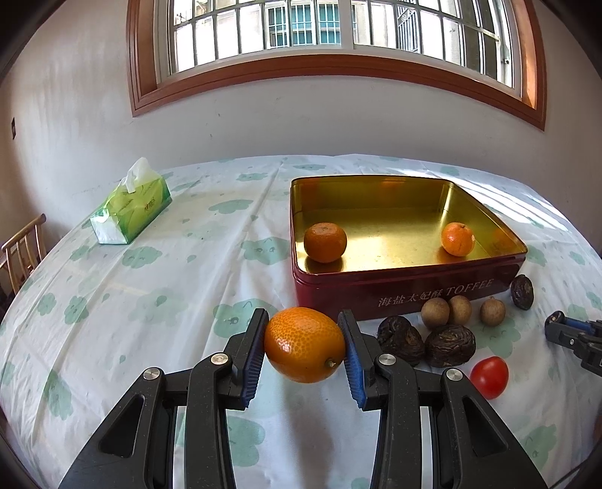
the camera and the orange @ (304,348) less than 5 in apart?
Yes
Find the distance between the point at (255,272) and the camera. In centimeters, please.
22.0 cm
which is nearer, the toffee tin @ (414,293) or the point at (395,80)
The toffee tin @ (414,293)
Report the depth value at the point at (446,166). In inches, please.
18.7 in
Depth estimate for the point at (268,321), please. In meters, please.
0.114 m
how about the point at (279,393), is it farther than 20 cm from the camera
No
